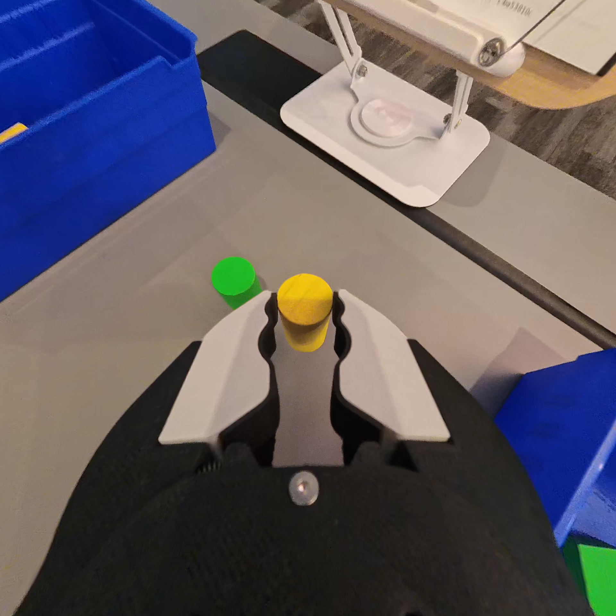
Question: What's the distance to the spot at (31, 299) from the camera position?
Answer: ~239mm.

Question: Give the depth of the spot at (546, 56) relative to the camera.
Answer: ~147mm.

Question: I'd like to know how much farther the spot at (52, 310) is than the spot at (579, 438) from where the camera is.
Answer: ~107mm.

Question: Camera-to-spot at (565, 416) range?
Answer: ~147mm.

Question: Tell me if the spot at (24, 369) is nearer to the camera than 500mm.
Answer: Yes.

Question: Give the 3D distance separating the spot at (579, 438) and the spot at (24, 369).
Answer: ~385mm.

